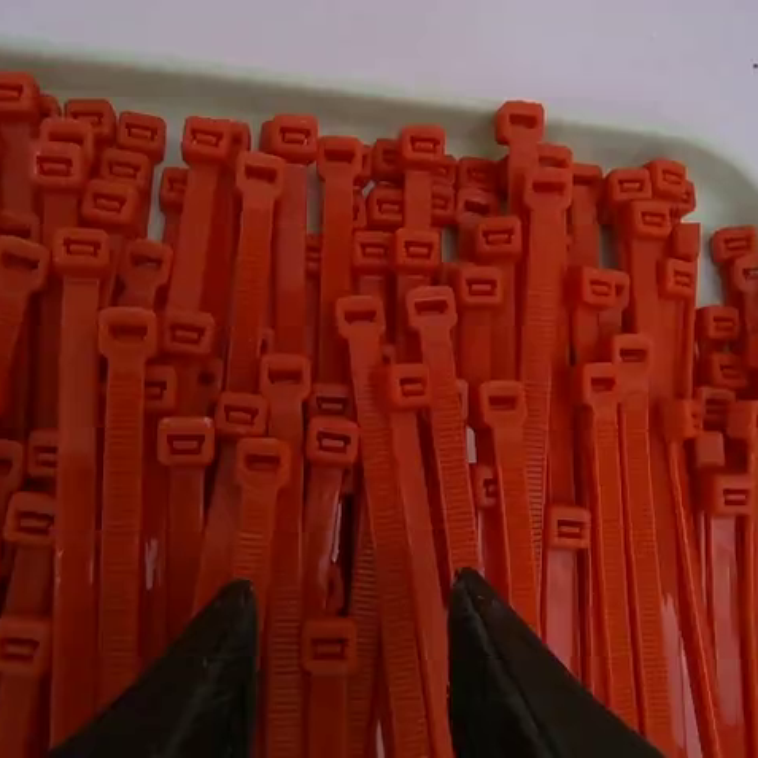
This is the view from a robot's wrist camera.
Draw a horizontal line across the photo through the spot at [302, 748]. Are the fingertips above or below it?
above
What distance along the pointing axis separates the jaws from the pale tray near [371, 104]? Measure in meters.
0.074
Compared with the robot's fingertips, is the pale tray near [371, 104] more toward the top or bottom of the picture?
top
